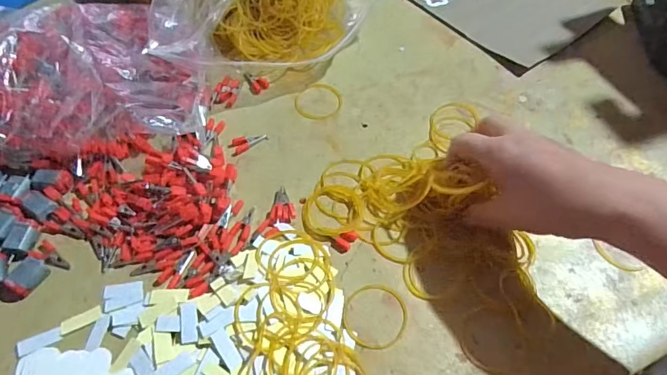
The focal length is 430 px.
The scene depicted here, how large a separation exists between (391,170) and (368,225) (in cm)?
6.1

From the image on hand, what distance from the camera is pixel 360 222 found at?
37.1cm

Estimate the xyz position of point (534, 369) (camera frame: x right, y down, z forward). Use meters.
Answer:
(0.146, 0.132, 0.311)

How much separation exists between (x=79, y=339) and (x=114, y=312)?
2.8 cm

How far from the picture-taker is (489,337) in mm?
324

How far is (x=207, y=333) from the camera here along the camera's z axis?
0.307m

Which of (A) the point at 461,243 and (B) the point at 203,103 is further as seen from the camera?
(B) the point at 203,103

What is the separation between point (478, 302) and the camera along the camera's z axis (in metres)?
0.337

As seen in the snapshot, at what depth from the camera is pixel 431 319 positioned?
0.330 m

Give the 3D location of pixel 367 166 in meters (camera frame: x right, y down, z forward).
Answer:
(0.032, -0.020, 0.404)

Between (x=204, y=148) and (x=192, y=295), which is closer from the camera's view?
(x=192, y=295)

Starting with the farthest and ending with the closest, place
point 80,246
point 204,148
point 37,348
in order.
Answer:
point 204,148, point 80,246, point 37,348

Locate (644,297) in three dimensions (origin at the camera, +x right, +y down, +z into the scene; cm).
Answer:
(24.8, 8.7, 34.2)

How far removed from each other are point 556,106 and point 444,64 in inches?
4.95

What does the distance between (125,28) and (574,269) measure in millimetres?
471

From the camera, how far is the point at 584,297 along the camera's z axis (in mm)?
342

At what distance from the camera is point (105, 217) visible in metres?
0.355

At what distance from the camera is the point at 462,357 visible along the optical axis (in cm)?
31.6

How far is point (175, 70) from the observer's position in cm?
41.8

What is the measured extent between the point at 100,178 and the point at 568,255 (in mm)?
413

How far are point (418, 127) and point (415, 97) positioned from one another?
0.136 ft

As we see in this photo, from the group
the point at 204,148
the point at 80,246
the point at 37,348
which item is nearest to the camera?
the point at 37,348

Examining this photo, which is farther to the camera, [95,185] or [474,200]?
[95,185]
